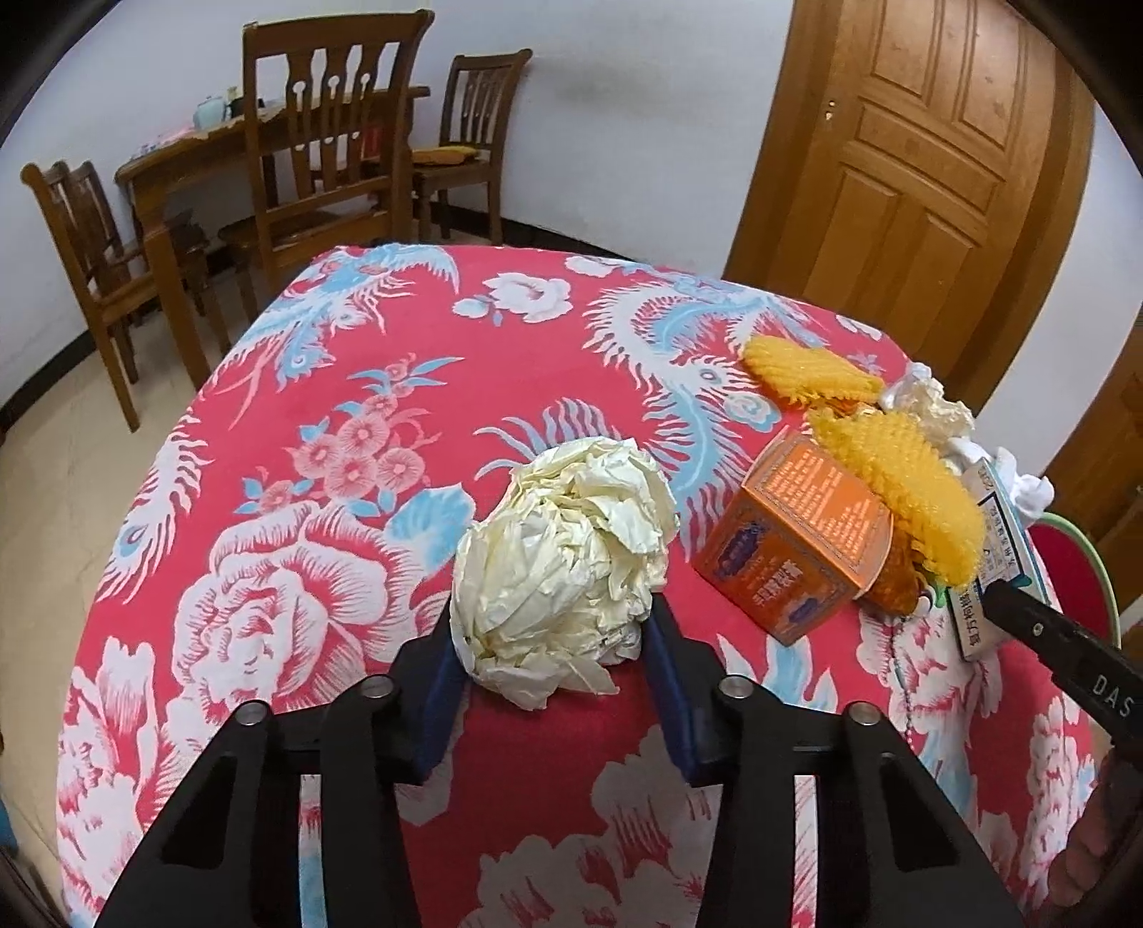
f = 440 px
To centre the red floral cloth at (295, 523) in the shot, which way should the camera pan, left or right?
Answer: left
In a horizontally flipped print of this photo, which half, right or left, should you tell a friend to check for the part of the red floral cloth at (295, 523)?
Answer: right
